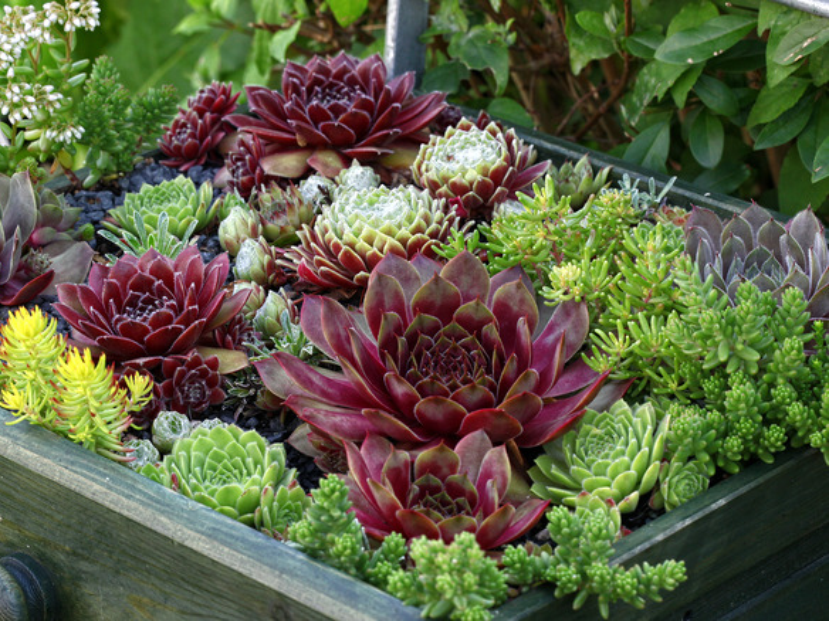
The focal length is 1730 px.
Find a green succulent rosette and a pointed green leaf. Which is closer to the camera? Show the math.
Green succulent rosette: pixel (233, 477), depth ≈ 68.6 cm
Pointed green leaf: pixel (704, 40), depth ≈ 86.3 cm
Comparison: 68.6 < 86.3
Closer: green succulent rosette
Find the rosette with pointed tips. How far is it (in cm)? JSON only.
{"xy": [439, 360], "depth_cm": 69.3}
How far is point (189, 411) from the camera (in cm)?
74.8
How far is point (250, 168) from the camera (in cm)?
88.8
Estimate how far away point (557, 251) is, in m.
0.748
